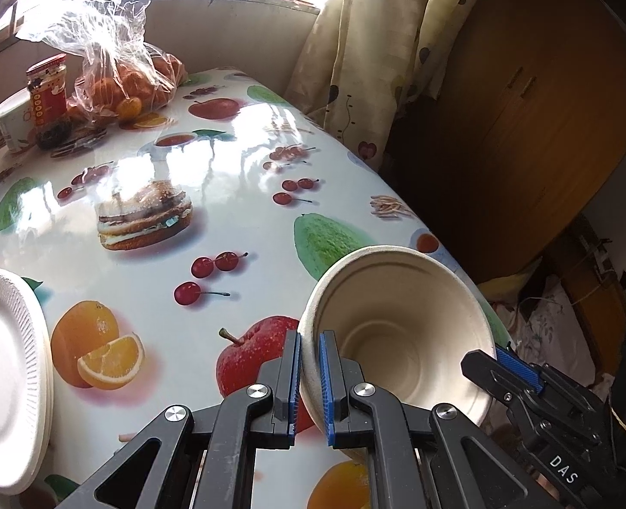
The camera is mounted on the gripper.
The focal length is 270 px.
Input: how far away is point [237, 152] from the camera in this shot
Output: 29.9cm
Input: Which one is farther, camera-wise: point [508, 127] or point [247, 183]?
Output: point [508, 127]
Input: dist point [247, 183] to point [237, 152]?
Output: 6.1cm
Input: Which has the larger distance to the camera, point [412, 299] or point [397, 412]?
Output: point [412, 299]
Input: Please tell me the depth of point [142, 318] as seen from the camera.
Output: 15.4cm
